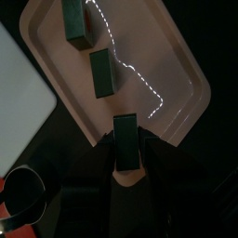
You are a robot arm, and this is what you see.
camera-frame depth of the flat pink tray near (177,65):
185mm
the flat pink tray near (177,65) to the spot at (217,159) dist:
110mm
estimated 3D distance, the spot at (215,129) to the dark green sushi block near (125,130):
140mm
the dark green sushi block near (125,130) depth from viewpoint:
123mm
